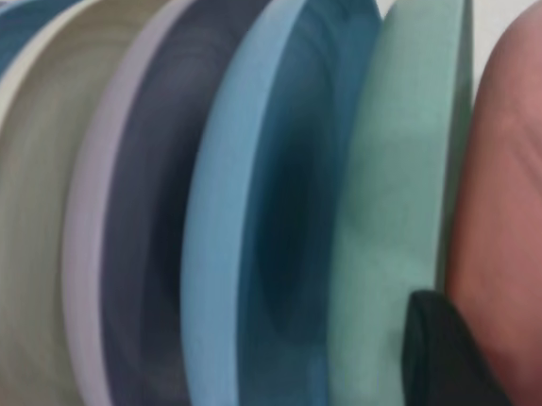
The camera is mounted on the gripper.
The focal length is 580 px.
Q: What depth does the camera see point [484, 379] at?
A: 9.2 centimetres
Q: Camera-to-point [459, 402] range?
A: 8.6 centimetres
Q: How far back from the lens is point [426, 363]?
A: 10.0 centimetres
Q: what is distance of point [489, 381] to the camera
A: 9.2 centimetres
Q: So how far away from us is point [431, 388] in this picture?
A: 9.0 centimetres
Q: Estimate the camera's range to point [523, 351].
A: 11.7 centimetres
